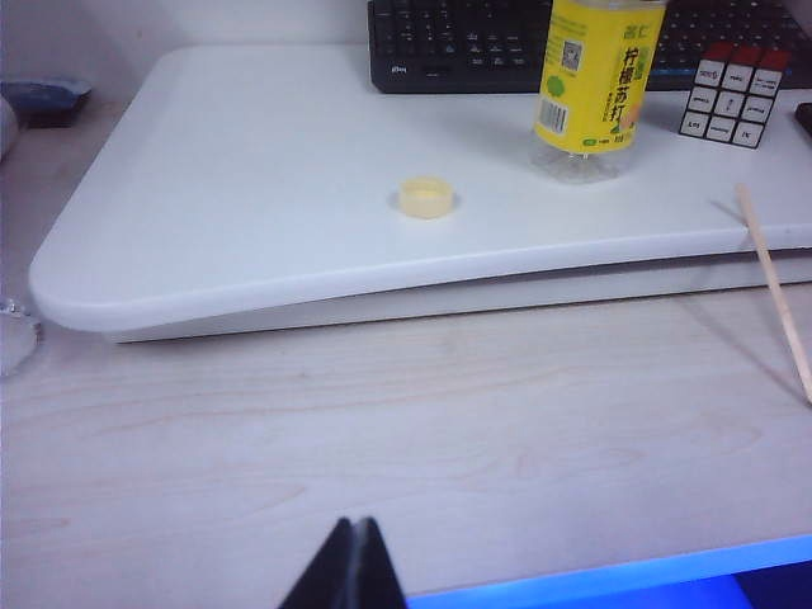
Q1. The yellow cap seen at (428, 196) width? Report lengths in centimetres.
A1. 3.3 centimetres.

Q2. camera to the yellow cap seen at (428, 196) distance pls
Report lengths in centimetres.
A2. 33.6 centimetres.

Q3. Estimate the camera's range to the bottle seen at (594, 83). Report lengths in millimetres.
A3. 337 millimetres.

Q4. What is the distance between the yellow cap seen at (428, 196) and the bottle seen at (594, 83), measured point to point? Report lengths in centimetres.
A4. 11.8 centimetres.

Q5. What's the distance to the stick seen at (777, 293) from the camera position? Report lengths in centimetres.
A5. 32.4 centimetres.

